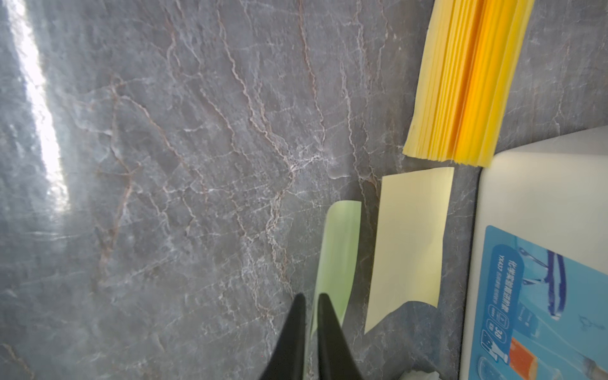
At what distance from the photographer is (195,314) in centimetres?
11.8

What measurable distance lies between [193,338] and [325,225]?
0.10 m

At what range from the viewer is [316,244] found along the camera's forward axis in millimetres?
136

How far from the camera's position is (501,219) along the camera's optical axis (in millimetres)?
146

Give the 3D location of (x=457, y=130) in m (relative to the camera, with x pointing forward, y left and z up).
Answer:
(0.127, -0.088, 0.030)

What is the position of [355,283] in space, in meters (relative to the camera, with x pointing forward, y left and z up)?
(0.149, -0.032, -0.064)

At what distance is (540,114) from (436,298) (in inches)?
7.03

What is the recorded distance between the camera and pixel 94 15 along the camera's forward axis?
0.267 feet

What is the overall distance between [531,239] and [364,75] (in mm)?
136

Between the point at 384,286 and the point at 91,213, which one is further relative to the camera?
the point at 384,286

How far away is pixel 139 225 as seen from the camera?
10.0cm

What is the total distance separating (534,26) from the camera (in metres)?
0.17

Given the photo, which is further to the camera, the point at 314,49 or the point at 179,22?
the point at 314,49

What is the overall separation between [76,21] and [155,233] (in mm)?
83

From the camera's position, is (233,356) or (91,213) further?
(233,356)

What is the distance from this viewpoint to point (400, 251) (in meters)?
0.16

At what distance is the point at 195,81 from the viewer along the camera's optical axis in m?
0.10
